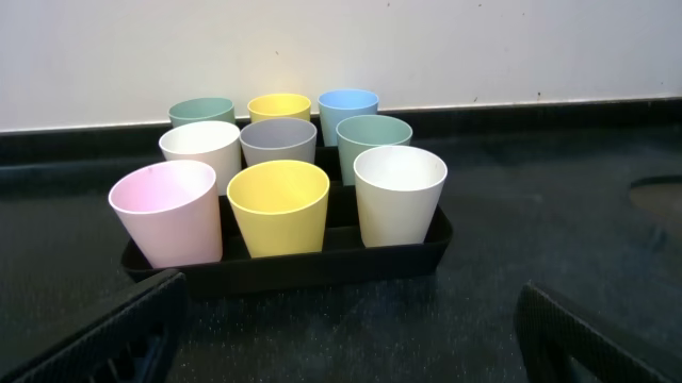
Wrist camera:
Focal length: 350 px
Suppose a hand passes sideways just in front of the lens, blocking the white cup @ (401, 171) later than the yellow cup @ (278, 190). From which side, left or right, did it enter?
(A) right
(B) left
B
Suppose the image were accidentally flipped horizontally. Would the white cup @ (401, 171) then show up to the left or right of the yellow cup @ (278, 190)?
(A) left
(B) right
A
